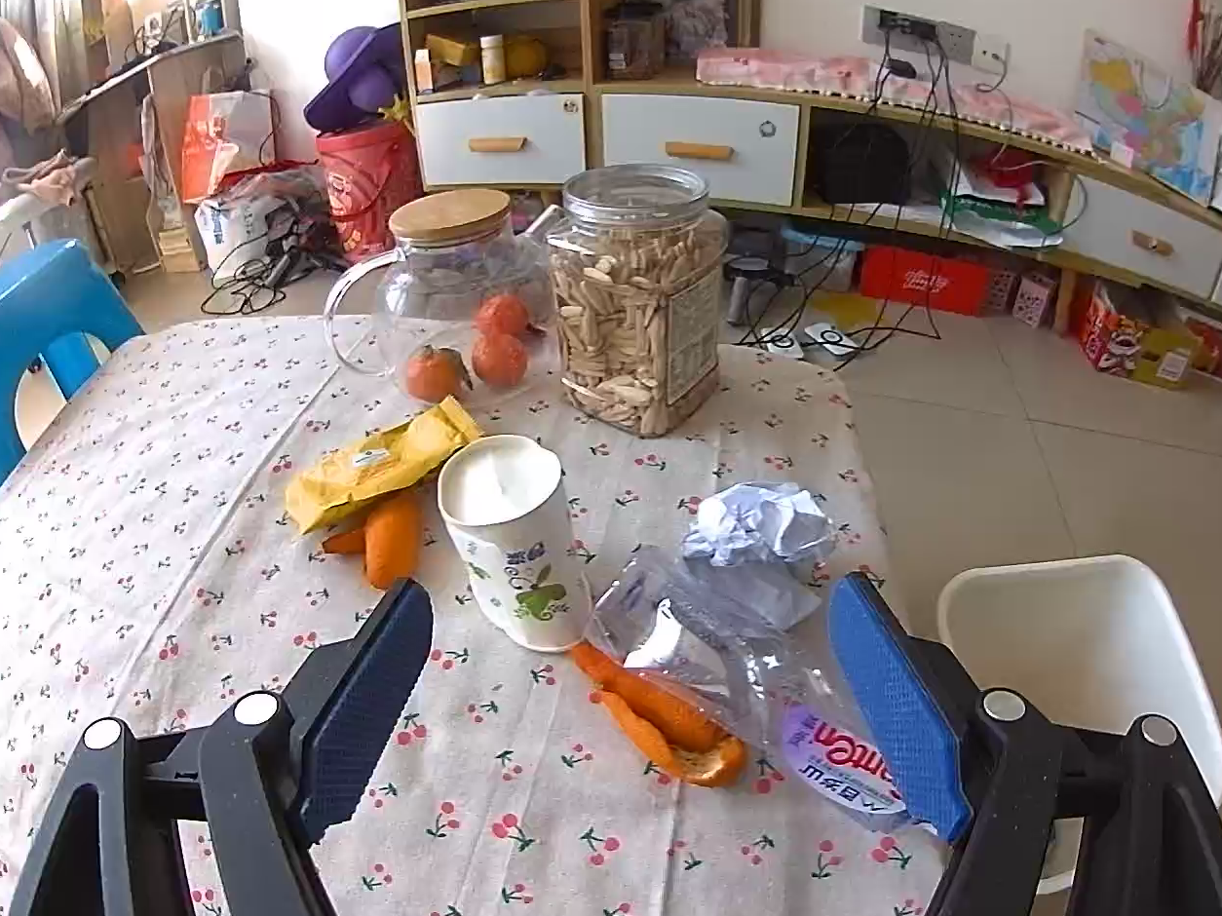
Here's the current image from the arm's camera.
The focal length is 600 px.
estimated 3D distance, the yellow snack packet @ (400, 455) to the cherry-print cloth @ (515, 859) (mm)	240
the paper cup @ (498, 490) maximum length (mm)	101
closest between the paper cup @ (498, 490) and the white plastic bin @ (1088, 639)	paper cup
